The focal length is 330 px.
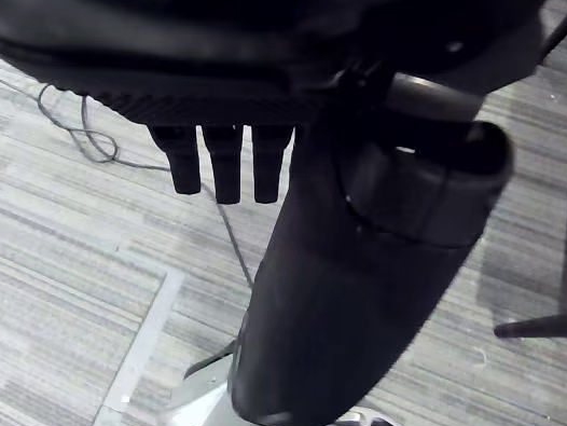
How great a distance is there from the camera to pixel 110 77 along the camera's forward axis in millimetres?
49

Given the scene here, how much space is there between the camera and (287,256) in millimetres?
66

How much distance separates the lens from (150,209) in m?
0.696

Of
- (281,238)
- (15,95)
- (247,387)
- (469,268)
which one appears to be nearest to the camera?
(281,238)

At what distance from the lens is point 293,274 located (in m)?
0.065

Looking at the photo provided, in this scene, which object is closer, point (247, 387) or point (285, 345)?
point (285, 345)

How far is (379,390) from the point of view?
1.790ft

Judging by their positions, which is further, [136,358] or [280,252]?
[136,358]

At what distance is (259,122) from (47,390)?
0.735 metres

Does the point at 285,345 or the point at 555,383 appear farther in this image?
the point at 555,383

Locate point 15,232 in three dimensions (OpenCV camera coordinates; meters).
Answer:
(-0.568, 0.041, 0.674)

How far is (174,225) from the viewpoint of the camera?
683mm

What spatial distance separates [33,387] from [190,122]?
2.419ft

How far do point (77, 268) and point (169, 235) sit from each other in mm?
194

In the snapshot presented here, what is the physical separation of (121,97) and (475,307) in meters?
0.698

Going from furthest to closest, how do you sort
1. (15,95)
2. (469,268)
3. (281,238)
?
(15,95), (469,268), (281,238)

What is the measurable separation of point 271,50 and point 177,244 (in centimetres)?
66.6

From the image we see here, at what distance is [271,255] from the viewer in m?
0.075

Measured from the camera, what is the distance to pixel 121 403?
1.832 feet

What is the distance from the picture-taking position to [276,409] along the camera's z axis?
0.100 metres

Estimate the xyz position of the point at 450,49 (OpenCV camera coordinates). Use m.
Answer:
(0.023, -0.022, 0.047)

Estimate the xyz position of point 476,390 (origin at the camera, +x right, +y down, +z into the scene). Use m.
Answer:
(0.330, 0.304, 0.554)

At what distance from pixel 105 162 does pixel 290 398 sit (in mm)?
786
